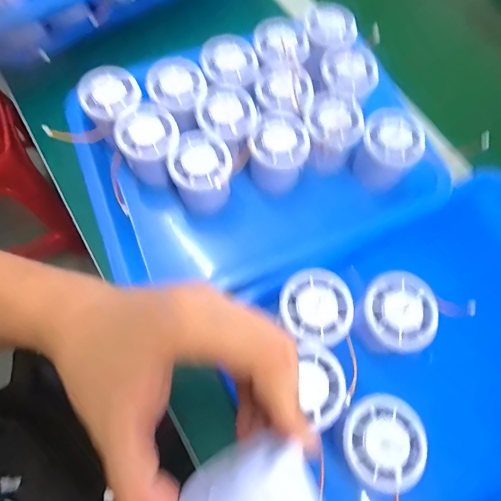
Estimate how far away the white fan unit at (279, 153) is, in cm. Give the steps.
Opposite edges: (277, 111), (277, 195)
Actual size: about 8.1 cm
Size in pixels = 195 - 111 = 84 px
Focal length: about 380 px
Depth = focal length * actual size / size in pixels = 380 * 8.1 / 84 = 36.6 cm
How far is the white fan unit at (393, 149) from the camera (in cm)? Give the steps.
Opposite edges: (386, 108), (386, 189)
Actual size: about 8.0 cm
Size in pixels = 189 - 108 = 81 px
Depth = focal length * actual size / size in pixels = 380 * 8.0 / 81 = 37.5 cm
